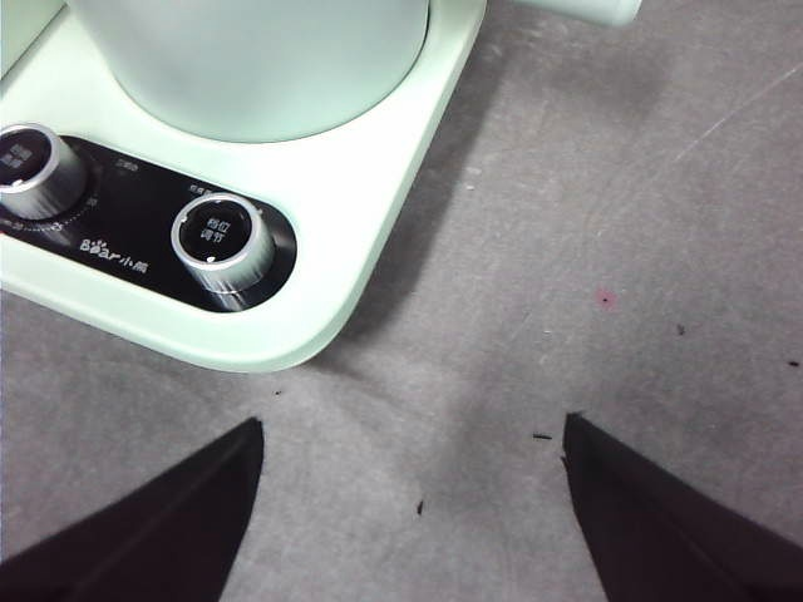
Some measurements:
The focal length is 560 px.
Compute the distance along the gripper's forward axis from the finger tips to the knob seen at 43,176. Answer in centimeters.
Around 11.3cm.
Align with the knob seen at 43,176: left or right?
Left.
